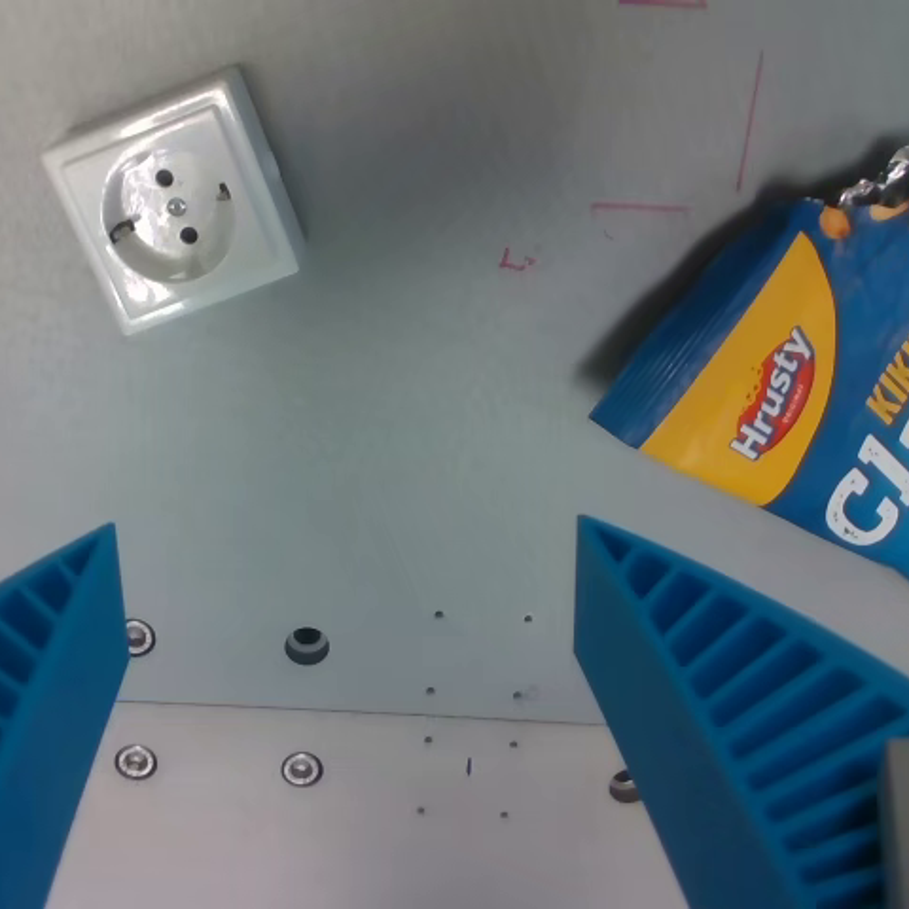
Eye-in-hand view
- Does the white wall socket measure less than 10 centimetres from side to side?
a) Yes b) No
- a)
